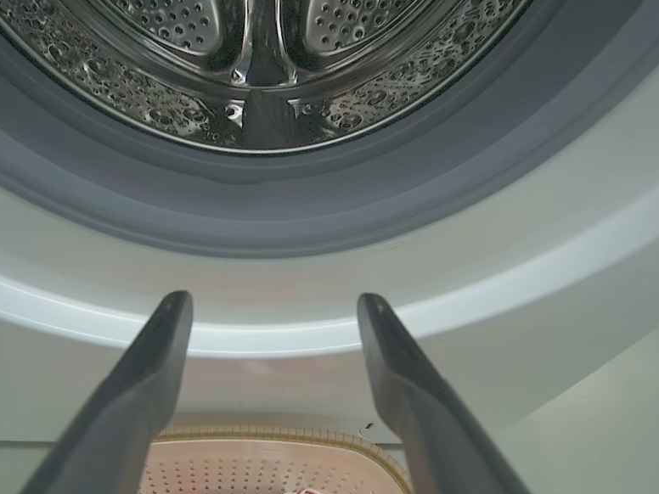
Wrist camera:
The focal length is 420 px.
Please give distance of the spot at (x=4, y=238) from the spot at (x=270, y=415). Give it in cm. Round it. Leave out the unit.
24
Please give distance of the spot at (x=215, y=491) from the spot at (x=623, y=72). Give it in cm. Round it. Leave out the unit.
37
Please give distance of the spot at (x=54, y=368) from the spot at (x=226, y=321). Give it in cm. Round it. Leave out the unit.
12
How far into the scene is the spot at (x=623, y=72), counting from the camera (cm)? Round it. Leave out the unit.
15
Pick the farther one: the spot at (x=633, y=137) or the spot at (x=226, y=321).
spot at (x=226, y=321)
